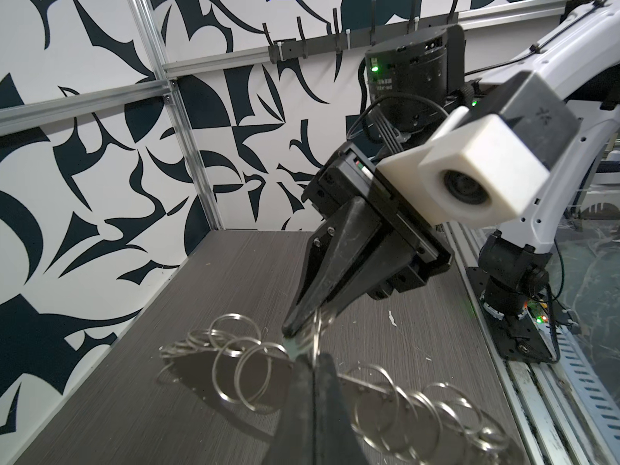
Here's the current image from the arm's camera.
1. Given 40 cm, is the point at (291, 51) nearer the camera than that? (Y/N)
N
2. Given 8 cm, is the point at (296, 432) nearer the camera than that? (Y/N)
Y
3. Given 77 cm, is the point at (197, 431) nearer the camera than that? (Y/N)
Y
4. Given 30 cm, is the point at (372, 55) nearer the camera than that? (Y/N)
Y
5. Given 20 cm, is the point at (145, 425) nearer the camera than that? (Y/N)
N
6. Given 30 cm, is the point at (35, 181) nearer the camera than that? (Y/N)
N
